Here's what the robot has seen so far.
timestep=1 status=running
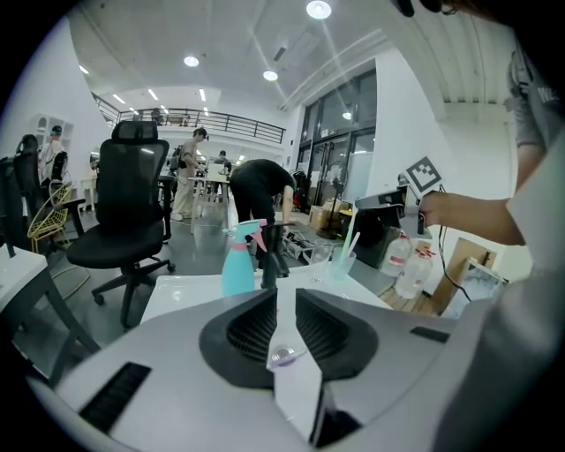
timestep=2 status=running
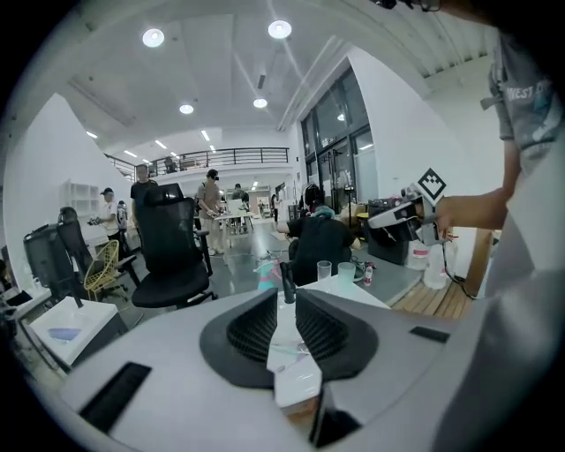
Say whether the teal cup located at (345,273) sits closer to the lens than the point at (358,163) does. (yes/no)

Yes.

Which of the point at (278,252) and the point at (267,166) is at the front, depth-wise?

The point at (278,252).

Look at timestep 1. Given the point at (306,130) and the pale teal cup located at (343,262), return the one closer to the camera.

The pale teal cup located at (343,262).

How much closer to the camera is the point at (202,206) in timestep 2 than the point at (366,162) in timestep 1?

0.43 metres.

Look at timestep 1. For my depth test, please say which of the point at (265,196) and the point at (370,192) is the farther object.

The point at (370,192).

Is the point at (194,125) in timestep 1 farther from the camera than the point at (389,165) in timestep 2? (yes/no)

Yes.

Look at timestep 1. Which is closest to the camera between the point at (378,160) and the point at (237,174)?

The point at (237,174).

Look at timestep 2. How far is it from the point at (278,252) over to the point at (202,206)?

1.63 metres.

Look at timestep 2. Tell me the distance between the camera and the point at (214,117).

4.51 metres.

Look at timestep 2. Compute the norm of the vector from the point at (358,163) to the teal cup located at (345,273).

3.39 metres.

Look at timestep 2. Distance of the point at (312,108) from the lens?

4.06 metres.

